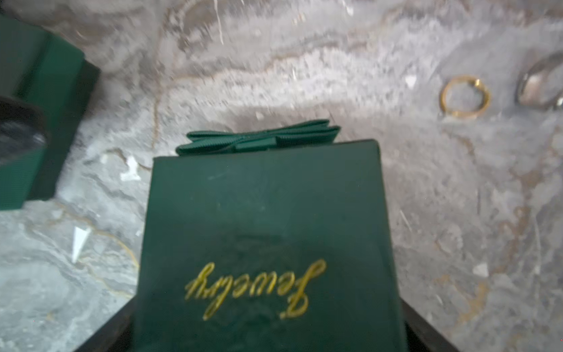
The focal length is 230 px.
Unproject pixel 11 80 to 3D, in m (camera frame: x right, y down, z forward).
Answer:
(-0.126, -0.041, 0.094)

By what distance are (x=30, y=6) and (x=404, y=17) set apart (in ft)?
0.782

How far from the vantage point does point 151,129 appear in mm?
126

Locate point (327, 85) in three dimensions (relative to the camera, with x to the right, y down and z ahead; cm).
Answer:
(2.4, -4.5, 12.0)

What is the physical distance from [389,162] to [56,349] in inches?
8.11

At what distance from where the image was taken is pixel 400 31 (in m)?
0.119

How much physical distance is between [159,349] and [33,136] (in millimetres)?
92

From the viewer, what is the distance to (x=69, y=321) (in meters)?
0.124

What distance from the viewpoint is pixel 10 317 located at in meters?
0.127

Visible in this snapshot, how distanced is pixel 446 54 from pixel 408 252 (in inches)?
3.70

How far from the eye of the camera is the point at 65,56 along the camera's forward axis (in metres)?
0.105

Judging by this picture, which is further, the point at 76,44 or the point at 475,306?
the point at 76,44

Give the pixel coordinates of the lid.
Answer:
(269, 227)

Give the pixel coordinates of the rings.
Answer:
(531, 88)

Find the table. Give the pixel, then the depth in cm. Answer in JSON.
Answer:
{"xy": [306, 53], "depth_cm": 12.2}

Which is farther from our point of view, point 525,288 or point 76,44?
point 76,44

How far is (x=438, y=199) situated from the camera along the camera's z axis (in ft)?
0.372

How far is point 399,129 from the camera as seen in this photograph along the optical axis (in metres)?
0.116

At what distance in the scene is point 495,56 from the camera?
0.115m
